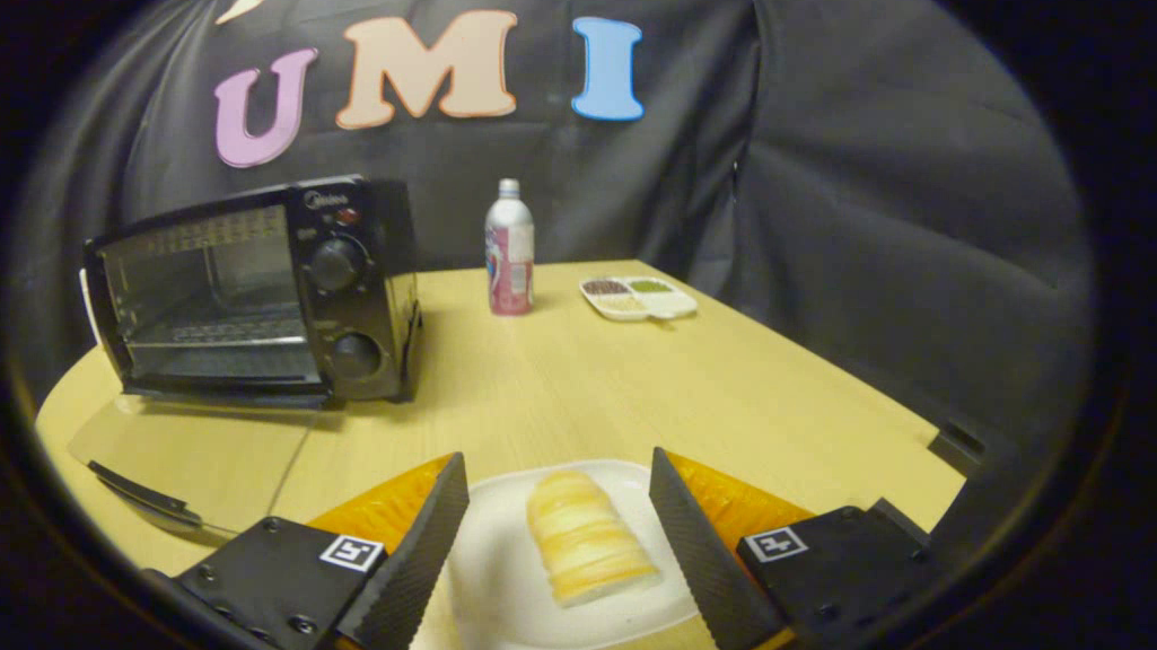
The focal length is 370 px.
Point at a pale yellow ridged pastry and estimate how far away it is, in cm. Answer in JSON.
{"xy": [594, 556], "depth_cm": 13.1}
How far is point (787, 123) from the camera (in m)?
0.623
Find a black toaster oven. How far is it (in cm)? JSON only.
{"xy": [253, 308], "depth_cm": 36.5}
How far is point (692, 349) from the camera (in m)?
0.403
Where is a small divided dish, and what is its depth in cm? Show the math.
Pixel: (629, 297)
Opposite edges: (586, 298), (693, 298)
Apparent size = 693 − 586 = 107 px
True size ≈ 15.9 cm
Depth = focal length × true size / apparent size = 370 × 15.9 / 107 = 55.0 cm
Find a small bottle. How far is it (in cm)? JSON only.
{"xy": [509, 216], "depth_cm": 45.6}
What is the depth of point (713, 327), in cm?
46.3
